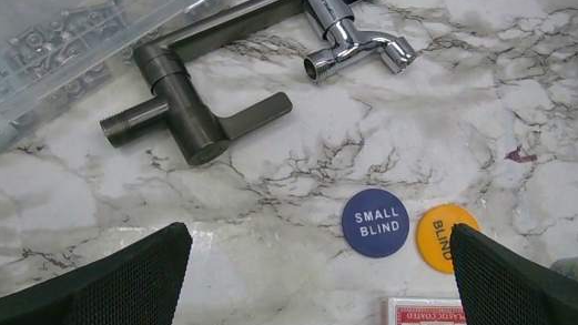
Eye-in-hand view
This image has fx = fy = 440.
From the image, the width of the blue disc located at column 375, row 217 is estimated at 4.7 centimetres.
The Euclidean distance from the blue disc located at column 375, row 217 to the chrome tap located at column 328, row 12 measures 15.0 centimetres.
